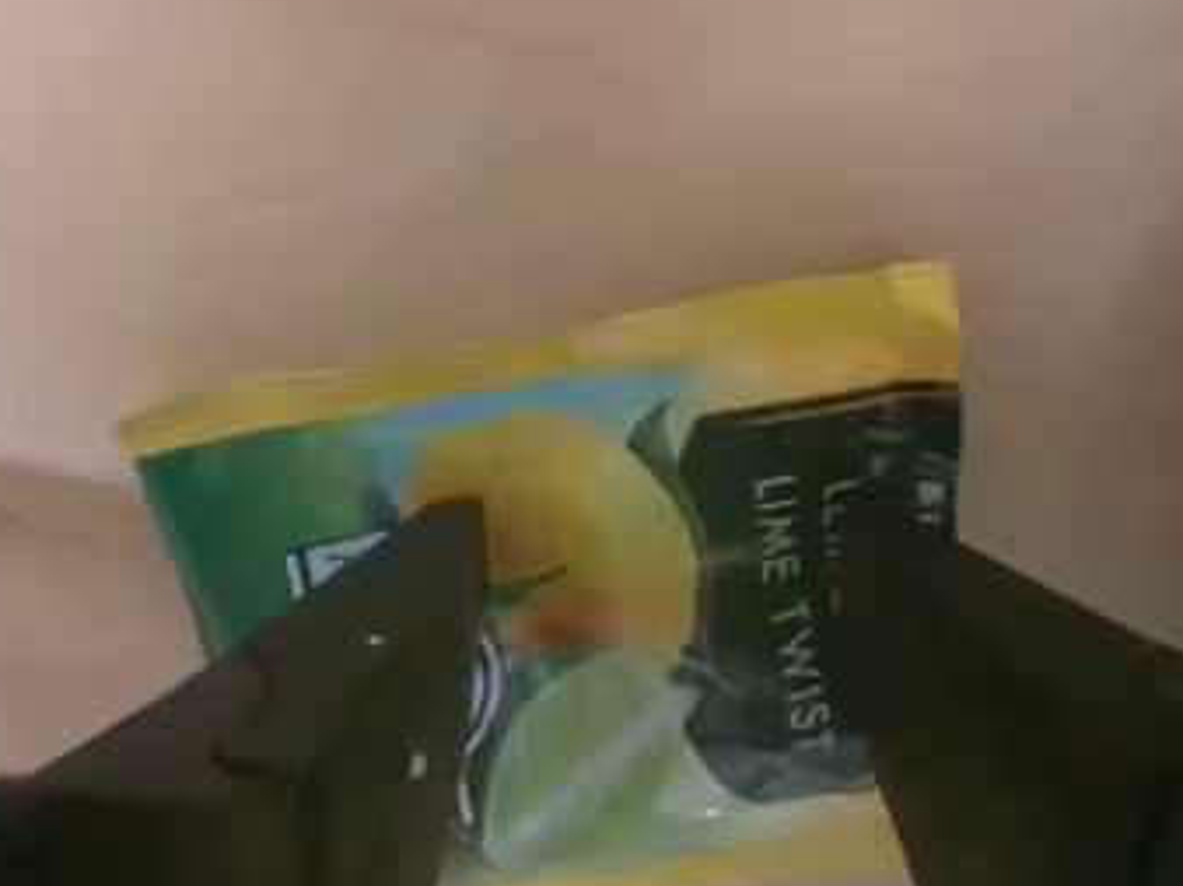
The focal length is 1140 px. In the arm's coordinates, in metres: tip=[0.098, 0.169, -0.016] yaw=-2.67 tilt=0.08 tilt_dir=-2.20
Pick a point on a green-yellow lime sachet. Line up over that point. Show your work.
Green-yellow lime sachet: at (603, 544)
Spot straight below the gripper: (668, 548)
Gap right in the image ≈ -0.006 m
Gap up in the image ≈ 0.003 m
Image right, in the arm's axes = (cos(yaw), sin(yaw)) = (cos(-2.67), sin(-2.67)) = (-0.891, -0.454)
Image up, in the arm's axes = (-sin(yaw), cos(yaw)) = (0.454, -0.891)
Move = gap right * image right + gap up * image up = -0.006 * (-0.891, -0.454) + 0.003 * (0.454, -0.891) = (0.007, 0.000) m
New position = tip + move = (0.098, 0.169) + (0.007, 0.000) = (0.105, 0.169) m
Length of the move = sqrt(0.007^2 + 0.000^2) = 0.007 m
Lined up before the move (within 0.02 m)? 0.007 < 0.02, so yes
